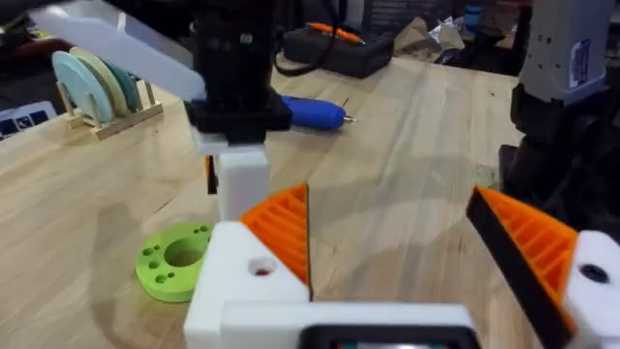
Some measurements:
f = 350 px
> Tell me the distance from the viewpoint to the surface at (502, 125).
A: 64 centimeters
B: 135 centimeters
A
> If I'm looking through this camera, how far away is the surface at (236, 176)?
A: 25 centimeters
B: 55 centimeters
A
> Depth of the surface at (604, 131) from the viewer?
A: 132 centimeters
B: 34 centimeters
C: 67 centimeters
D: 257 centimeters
B
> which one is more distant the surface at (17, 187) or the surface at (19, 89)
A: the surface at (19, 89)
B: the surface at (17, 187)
A
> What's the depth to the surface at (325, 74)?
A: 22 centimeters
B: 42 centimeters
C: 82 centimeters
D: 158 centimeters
C
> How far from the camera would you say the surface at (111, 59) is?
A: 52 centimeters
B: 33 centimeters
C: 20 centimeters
C
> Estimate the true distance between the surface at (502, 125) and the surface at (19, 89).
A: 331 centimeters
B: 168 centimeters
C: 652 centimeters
B
